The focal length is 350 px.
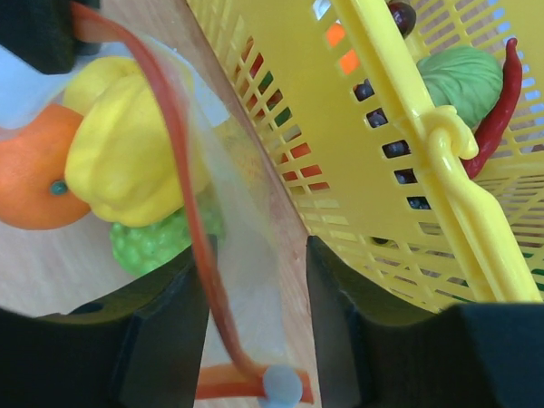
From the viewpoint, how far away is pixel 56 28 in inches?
3.08

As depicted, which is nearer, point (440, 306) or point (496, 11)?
point (440, 306)

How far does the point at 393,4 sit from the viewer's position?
1.267 ft

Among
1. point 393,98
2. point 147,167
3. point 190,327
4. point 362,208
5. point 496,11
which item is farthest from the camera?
point 496,11

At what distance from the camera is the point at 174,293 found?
0.089 m

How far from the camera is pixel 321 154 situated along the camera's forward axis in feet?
0.811

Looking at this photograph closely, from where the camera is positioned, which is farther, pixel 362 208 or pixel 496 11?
pixel 496 11

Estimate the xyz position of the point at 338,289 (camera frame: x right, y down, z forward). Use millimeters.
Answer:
(17, 21, 88)

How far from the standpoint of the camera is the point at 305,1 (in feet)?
0.572

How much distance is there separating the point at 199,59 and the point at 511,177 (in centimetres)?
37.2

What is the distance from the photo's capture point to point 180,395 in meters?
0.097

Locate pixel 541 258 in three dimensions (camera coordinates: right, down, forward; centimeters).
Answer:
(19.7, 4.0, 25.4)

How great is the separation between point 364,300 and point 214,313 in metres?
0.057

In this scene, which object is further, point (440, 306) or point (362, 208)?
point (362, 208)

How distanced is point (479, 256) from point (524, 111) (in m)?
0.327

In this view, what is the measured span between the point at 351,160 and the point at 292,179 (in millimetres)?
116

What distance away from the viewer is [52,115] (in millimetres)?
193

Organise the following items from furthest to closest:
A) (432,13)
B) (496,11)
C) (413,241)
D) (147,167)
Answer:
(432,13) > (496,11) > (413,241) > (147,167)

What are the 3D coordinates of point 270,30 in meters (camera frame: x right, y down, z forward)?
(-0.001, -0.111, 0.222)

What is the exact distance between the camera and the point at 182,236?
217 millimetres

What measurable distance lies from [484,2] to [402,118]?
0.325 metres

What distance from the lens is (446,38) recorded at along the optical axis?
1.335ft

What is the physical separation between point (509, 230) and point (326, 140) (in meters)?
0.122
